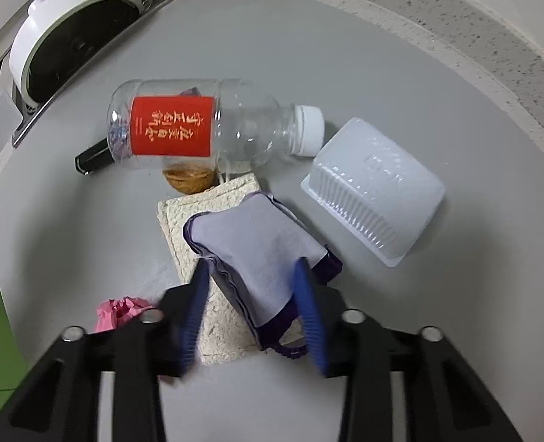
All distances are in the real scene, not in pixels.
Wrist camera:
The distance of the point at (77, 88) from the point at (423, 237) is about 395mm.
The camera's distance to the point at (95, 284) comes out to 175mm.
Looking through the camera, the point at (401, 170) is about 129mm away.
